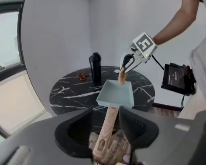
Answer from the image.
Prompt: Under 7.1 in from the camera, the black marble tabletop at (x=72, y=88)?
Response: nope

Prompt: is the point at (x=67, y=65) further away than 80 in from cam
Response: nope

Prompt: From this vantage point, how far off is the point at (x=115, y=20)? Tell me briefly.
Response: The point at (x=115, y=20) sits 27.9 in from the camera.

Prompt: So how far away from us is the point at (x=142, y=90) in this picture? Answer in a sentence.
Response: The camera is separated from the point at (x=142, y=90) by 14.8 in.

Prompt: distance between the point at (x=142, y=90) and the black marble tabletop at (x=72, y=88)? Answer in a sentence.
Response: The black marble tabletop at (x=72, y=88) lies at a distance from the point at (x=142, y=90) of about 18.2 in.

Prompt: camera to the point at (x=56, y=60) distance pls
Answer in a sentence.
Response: Measured from the camera, the point at (x=56, y=60) is 28.5 in away.

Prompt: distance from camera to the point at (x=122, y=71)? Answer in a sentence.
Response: From the lens, the point at (x=122, y=71) is about 12.1 in away.

